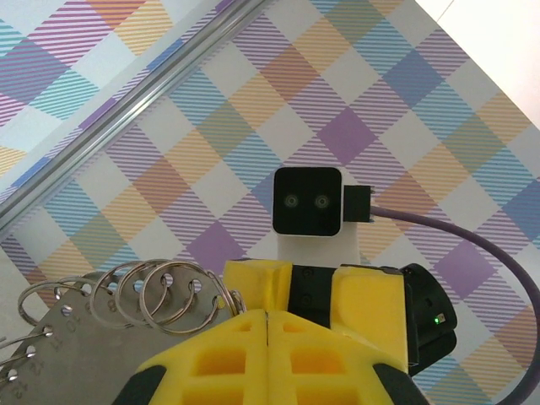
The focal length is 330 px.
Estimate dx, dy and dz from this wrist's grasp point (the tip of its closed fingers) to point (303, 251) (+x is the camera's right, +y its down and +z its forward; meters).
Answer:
(0.023, -0.006, 0.112)

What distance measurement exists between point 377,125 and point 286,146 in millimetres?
188

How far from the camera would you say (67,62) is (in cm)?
49.7

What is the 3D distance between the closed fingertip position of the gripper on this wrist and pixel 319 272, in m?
0.093

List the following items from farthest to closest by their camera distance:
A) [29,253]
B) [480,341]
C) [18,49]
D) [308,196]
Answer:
[29,253] → [480,341] → [18,49] → [308,196]

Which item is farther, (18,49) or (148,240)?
(148,240)

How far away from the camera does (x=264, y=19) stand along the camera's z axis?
2.244ft

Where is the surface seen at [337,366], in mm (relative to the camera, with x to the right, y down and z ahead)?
(15, 34, 69)

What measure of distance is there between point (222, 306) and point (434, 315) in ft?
0.571

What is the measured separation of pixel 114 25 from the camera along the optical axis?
0.502 m

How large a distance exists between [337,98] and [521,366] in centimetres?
63.7

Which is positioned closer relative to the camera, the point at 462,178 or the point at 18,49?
the point at 18,49

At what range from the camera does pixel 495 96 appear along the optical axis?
65.2cm

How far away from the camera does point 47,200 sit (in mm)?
692

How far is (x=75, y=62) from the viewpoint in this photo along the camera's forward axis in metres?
0.506

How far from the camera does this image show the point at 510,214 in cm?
64.6

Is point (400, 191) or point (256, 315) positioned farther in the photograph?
point (400, 191)

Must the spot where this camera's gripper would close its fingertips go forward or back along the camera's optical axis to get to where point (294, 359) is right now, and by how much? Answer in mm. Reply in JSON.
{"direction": "back", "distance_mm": 24}

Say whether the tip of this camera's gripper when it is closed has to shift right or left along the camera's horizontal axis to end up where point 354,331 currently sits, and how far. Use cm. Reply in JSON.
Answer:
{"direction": "right", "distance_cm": 2.6}

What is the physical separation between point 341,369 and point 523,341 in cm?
78.9

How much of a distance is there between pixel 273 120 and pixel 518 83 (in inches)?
46.92

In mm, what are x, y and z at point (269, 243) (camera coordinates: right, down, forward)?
(9, 80, 669)

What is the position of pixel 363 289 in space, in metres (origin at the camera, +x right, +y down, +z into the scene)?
(0.031, 0.028, 0.106)

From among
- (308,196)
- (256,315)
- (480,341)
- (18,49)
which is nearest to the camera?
(256,315)

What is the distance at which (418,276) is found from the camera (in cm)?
24.4

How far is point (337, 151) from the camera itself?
668 millimetres

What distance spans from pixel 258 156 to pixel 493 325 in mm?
570
